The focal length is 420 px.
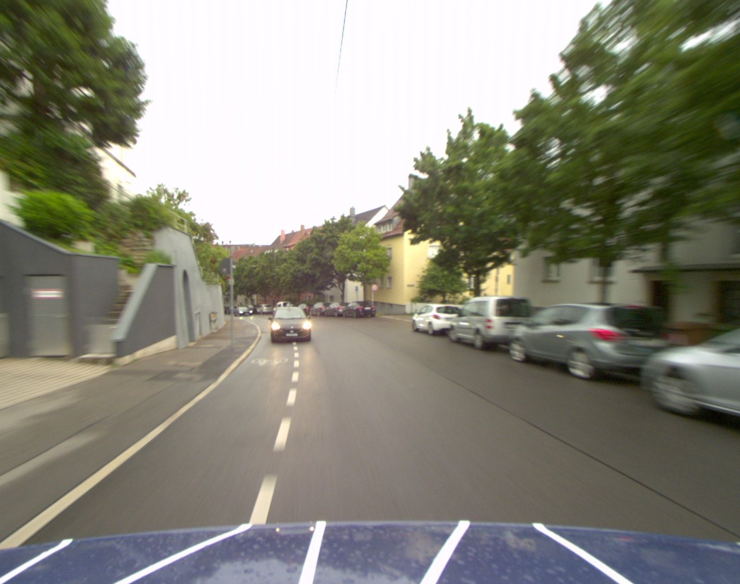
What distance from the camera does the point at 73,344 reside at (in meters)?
9.12

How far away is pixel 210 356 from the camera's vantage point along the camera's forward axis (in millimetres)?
12384

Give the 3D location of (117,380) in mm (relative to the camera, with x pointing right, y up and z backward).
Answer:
(-5433, -1893, -8400)

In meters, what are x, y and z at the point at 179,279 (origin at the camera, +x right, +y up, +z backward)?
(-6.80, 0.43, -14.24)

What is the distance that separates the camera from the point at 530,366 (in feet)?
38.2

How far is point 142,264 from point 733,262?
674 inches

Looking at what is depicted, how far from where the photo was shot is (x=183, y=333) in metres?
14.1

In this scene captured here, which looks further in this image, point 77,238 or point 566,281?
point 566,281

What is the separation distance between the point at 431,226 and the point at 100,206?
49.6 ft

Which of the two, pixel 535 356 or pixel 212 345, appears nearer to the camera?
pixel 535 356

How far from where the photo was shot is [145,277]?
11071mm

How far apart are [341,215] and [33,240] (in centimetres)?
3864

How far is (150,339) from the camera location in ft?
36.5

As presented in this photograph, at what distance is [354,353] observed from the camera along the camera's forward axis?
13698 millimetres

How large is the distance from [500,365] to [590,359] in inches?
118

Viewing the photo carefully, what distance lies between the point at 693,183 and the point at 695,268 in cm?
549

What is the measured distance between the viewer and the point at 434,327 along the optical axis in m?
20.0

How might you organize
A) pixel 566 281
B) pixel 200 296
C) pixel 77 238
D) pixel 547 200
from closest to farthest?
pixel 77 238, pixel 547 200, pixel 200 296, pixel 566 281

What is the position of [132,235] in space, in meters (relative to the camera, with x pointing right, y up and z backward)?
(-7.73, 1.81, -12.92)

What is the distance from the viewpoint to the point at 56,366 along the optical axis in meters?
9.08

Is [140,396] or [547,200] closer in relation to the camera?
[140,396]

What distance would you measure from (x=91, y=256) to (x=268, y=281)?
5629 centimetres

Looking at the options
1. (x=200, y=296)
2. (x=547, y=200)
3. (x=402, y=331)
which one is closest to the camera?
(x=547, y=200)
